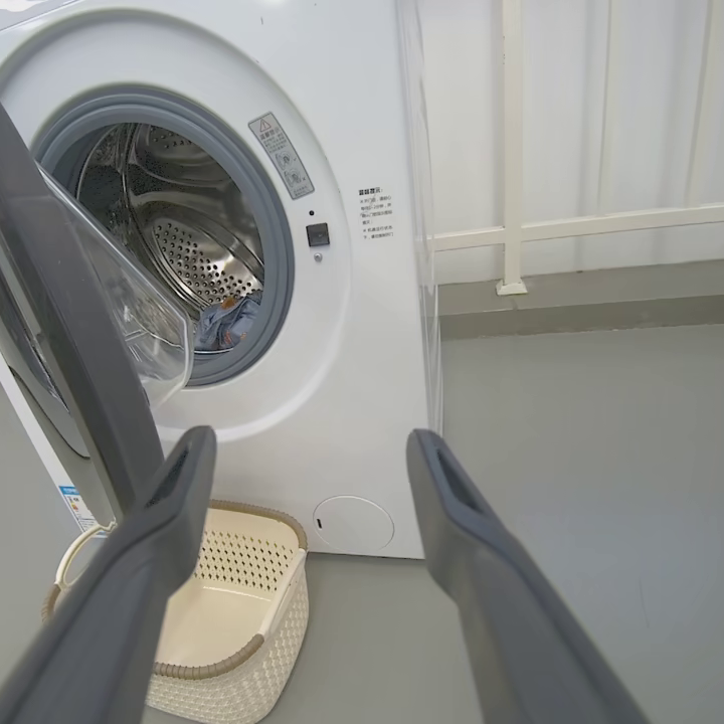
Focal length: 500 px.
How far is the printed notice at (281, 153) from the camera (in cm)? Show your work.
Real span: about 7.9 cm
Endpoints: (260, 117), (305, 194)
Span in the image = sqrt((305 - 260)^2 + (194 - 117)^2) = 89 px
Distance = focal length * real span / span in the image = 500 * 7.9 / 89 = 44.4 cm
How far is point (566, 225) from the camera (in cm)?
113.4
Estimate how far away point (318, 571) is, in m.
0.66
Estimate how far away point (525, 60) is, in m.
1.04
